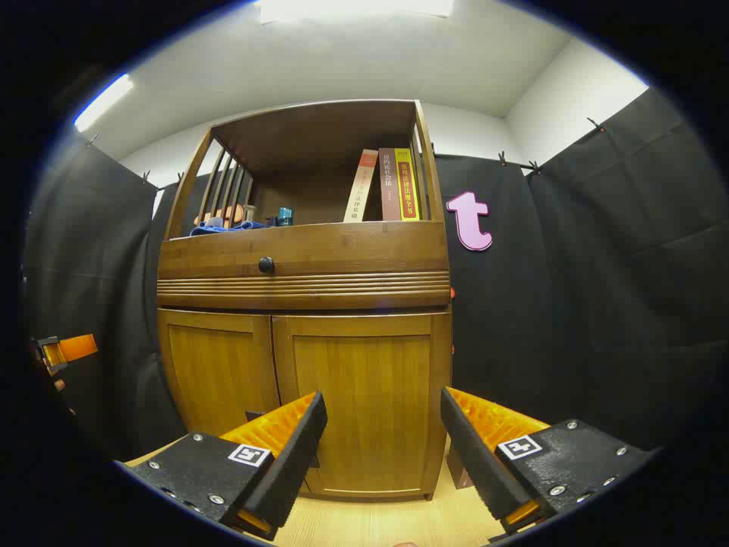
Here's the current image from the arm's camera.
The range from the camera to the spot at pixel column 224, row 314 is 350 millimetres.
The drawer near column 305, row 262 appears at a camera distance of 367 millimetres.
Seen from the camera, the shoe cabinet near column 305, row 304 lies at a depth of 352 millimetres.
The z-distance from the camera to the spot at pixel column 427, row 340 is 342 millimetres.
Seen from the camera, the spot at pixel column 311, row 314 lies at a depth of 356 millimetres.
In this photo, of the spot at pixel column 303, row 375 and the spot at pixel column 466, row 112, the one closer to the camera is the spot at pixel column 303, row 375.
The spot at pixel column 347, row 418 lies at roughly 329 millimetres from the camera.
distance from the shoe cabinet near column 305, row 304 to the drawer near column 305, row 262 is roughly 72 millimetres
